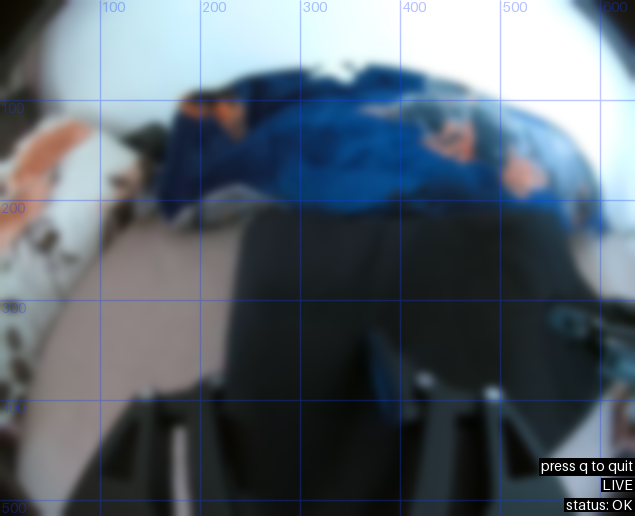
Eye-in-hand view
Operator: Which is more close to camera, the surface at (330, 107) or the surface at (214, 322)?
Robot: The surface at (214, 322).
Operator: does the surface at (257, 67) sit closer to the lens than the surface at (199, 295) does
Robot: No.
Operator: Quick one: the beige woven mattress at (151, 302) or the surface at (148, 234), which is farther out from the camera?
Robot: The surface at (148, 234).
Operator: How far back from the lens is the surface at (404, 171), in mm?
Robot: Approx. 202 mm.
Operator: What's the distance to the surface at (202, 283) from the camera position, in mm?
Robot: Approx. 192 mm.
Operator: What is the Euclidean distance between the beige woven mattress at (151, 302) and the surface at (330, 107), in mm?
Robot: Approx. 249 mm.
